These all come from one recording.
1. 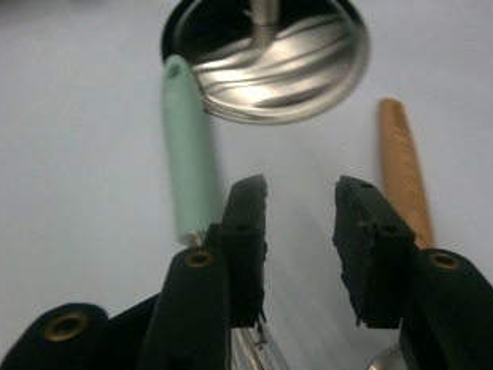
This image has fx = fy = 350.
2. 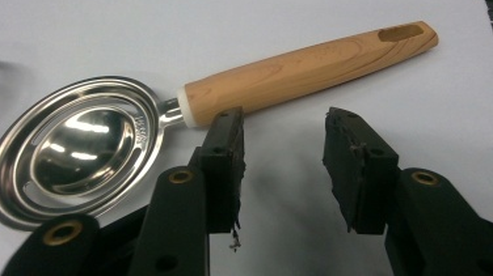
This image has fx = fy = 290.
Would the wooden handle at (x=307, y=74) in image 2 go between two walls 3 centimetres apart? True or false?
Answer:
true
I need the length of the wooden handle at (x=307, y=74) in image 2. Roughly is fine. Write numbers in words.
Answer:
fourteen centimetres
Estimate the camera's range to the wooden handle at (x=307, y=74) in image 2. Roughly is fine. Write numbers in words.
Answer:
twelve centimetres
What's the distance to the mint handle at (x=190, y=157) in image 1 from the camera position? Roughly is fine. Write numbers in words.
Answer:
nineteen centimetres
